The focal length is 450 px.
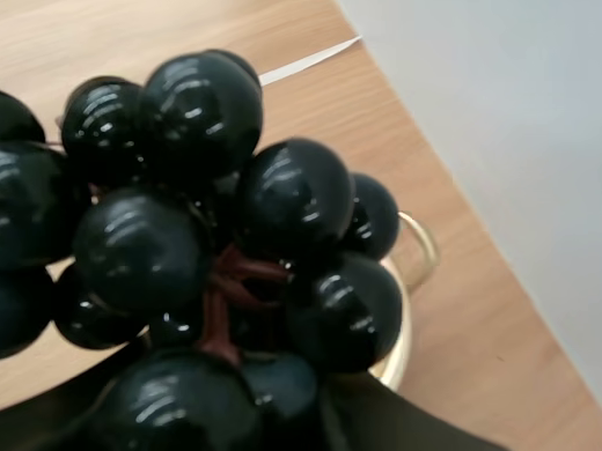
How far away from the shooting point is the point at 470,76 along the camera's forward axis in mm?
340

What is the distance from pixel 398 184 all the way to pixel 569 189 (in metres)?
0.14

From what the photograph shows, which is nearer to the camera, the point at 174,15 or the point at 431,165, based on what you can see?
the point at 431,165

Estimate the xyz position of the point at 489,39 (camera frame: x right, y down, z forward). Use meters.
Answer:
(0.130, -0.129, 0.307)

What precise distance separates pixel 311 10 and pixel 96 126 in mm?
438

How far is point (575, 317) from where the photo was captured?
348mm

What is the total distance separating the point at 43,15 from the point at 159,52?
0.409 ft

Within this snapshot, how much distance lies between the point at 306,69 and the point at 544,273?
0.930 feet

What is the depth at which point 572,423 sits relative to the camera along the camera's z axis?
1.174ft

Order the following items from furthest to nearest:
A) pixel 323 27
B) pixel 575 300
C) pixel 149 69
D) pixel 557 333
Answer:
pixel 323 27 > pixel 149 69 > pixel 557 333 > pixel 575 300

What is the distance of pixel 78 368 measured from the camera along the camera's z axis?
0.34 metres

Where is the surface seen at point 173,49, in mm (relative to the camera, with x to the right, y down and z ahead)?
(-127, -176, 439)

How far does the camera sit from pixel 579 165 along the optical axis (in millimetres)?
284

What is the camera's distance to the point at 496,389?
0.36 m

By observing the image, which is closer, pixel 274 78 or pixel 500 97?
pixel 500 97

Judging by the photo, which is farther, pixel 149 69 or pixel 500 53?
pixel 149 69

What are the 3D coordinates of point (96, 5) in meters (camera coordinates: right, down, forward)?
(-0.209, -0.225, 0.446)

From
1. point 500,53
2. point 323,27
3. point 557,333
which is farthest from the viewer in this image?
point 323,27

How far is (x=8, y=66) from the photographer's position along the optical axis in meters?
0.41

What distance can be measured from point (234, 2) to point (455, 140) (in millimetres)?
269

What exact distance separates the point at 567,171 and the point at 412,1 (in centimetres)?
18.4

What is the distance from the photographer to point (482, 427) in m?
0.35

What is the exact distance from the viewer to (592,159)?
27.3cm
